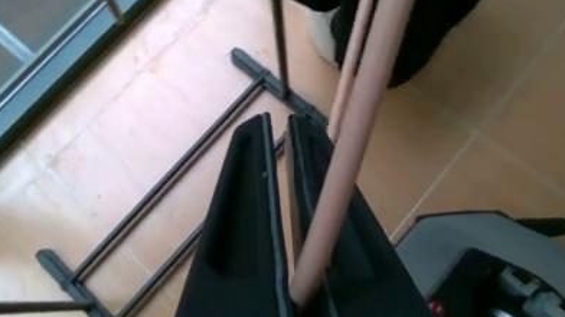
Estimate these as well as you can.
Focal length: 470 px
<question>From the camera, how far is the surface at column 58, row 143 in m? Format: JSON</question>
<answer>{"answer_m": 1.3}</answer>
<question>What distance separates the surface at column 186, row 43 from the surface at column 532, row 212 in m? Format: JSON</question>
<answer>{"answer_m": 1.0}</answer>
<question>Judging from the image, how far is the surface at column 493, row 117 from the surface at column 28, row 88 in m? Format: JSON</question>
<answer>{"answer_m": 1.2}</answer>
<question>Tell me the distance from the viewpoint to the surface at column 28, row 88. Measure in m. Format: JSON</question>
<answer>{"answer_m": 1.2}</answer>
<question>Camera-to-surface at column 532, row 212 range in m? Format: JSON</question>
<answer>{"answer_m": 1.2}</answer>
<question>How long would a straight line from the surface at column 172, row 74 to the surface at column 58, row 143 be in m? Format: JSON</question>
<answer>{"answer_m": 0.4}</answer>
